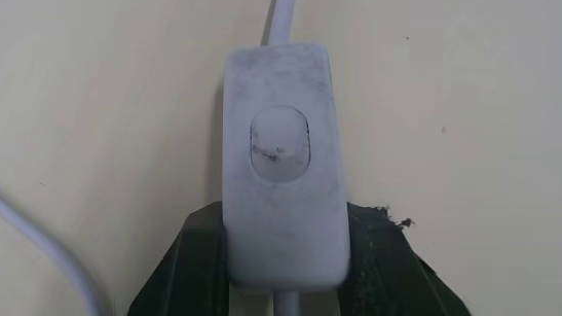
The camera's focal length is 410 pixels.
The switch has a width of 1 cm.
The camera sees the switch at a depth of 8 cm.
